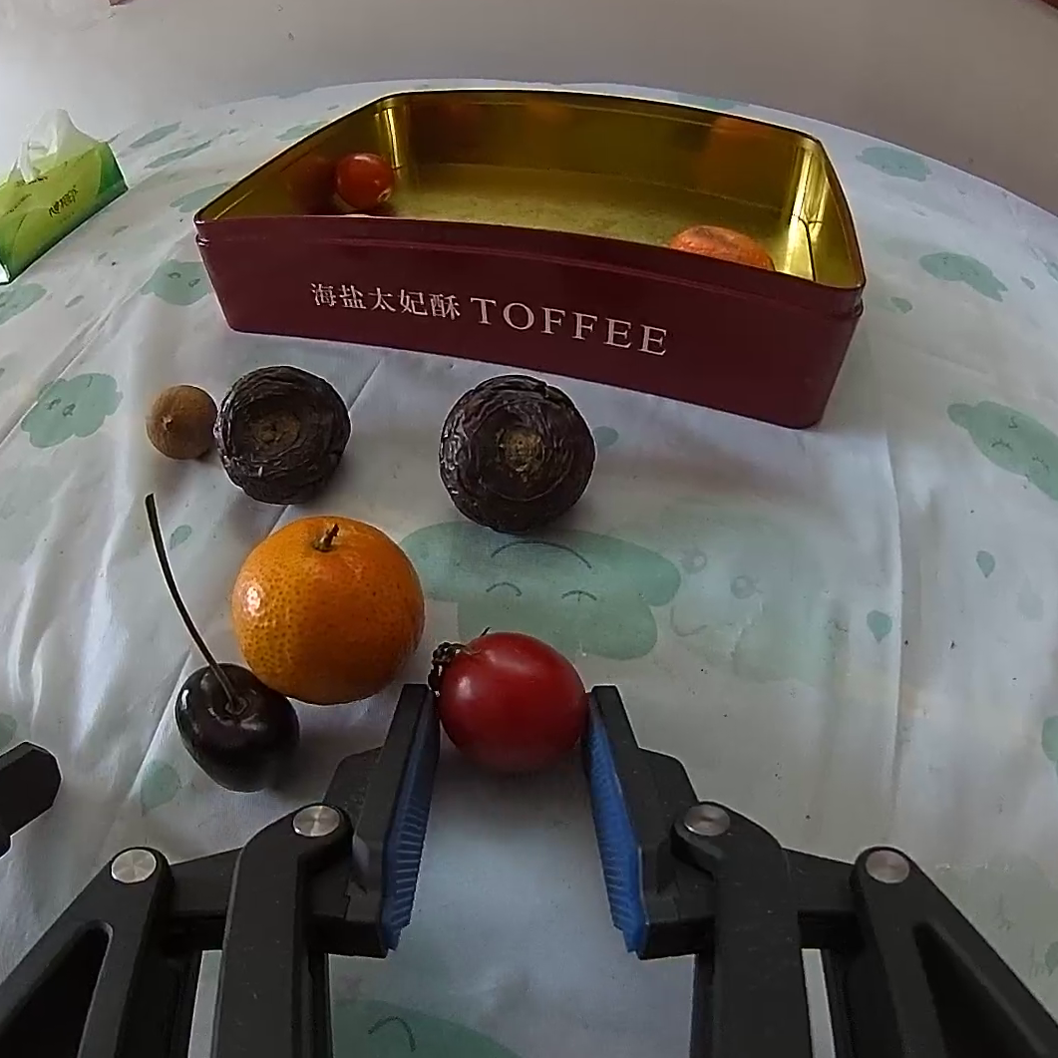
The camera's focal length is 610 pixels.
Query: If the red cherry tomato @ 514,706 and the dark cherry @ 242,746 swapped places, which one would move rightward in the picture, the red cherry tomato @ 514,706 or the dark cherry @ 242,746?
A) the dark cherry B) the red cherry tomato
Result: A)
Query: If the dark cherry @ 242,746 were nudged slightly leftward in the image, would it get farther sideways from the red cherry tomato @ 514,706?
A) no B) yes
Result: B)
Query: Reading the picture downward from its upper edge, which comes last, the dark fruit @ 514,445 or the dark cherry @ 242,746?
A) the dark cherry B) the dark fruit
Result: A)
